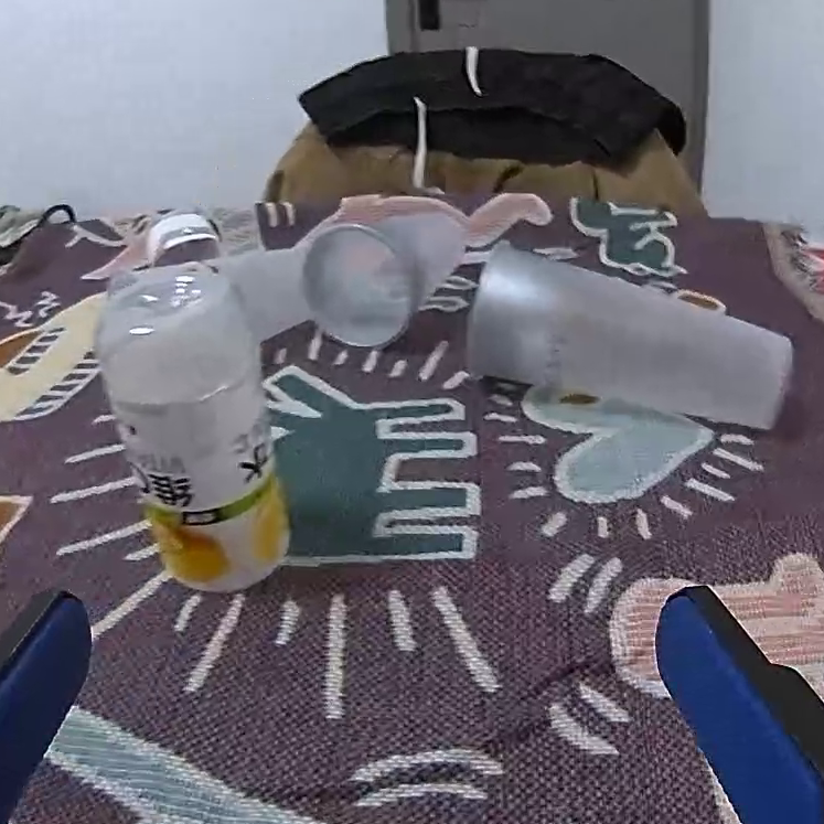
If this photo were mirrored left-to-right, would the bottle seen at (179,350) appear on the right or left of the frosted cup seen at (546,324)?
right
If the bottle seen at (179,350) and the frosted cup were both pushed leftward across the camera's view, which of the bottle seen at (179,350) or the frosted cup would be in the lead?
the bottle
